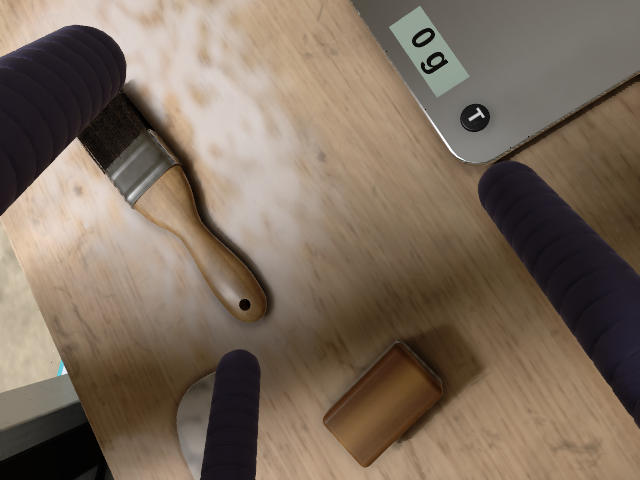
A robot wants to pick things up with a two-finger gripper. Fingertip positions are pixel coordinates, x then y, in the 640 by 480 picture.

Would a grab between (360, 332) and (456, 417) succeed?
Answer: Yes

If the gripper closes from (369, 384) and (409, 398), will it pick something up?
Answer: No

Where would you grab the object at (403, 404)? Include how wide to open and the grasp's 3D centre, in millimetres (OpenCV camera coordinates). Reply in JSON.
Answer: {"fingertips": [[350, 361], [418, 433]], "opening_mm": 62, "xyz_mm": [42, 104, 292]}

